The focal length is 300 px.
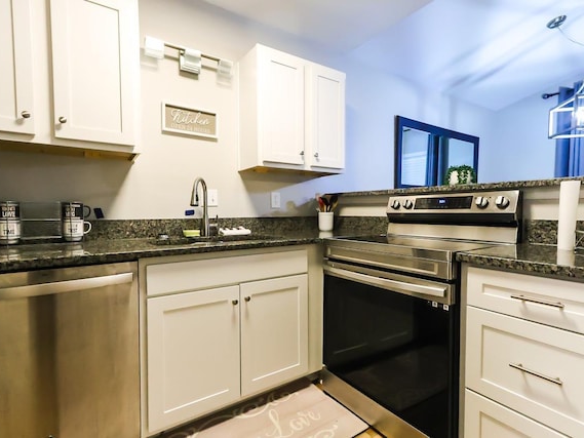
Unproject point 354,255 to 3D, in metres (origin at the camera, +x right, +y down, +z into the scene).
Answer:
(0.33, 0.19, 1.55)

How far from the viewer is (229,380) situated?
147cm

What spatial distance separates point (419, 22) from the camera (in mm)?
2369

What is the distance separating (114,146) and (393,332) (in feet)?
5.16

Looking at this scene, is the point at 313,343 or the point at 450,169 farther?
the point at 450,169

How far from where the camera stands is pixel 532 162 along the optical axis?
4.30 metres

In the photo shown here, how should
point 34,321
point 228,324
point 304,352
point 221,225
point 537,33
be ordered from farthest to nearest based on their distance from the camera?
point 537,33 > point 221,225 > point 304,352 > point 228,324 > point 34,321

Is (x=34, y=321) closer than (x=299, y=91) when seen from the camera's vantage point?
Yes

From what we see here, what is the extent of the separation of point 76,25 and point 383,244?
169cm

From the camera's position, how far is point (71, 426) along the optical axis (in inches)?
44.3

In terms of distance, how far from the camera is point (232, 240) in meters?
1.85

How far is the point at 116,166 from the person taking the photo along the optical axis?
66.7 inches

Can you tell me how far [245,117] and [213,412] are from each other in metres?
1.76

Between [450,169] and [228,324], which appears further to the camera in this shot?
[450,169]

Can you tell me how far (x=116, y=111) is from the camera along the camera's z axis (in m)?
1.42

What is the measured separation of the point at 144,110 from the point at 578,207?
7.24 ft

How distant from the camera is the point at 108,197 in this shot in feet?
5.49

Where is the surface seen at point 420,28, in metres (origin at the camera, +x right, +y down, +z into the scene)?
(1.06, -1.58, 2.44)

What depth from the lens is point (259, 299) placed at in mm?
1559

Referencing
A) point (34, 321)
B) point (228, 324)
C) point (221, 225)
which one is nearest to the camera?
point (34, 321)

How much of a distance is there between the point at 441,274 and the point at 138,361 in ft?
4.23

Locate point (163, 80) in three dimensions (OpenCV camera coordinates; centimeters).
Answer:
(-77, -84, 181)

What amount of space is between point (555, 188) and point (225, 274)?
154 cm
